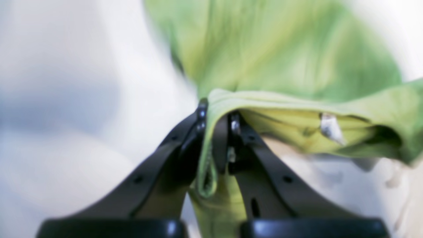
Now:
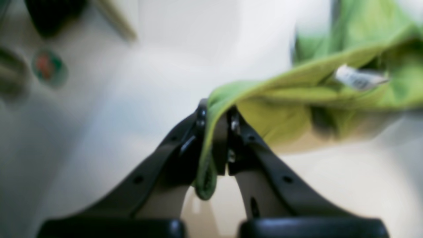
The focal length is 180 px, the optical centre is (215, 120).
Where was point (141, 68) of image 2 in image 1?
out of view
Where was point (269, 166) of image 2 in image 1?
on the gripper
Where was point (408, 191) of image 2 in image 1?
hidden
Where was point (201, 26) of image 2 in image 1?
[65, 76]
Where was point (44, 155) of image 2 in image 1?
out of view
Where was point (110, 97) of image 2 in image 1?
out of view
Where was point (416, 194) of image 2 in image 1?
hidden
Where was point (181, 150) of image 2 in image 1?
on the gripper
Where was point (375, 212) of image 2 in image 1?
out of view
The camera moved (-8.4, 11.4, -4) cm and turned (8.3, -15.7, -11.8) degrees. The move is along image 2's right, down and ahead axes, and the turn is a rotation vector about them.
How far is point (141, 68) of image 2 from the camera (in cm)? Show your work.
In image 1: out of view, so can't triangulate
Depth by eye ≈ 31.1 cm
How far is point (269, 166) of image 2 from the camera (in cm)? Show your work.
In image 1: it moves with the camera, so can't triangulate
Depth by eye ≈ 6.8 cm
